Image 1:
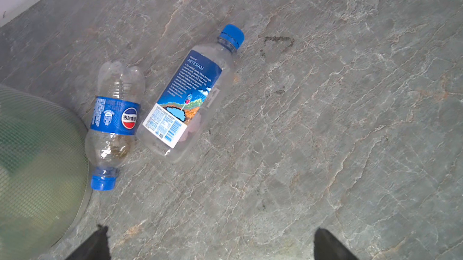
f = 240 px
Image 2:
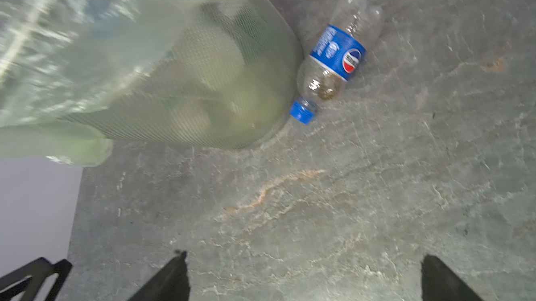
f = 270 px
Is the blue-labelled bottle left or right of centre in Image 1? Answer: left
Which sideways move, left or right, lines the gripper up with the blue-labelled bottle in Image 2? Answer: right
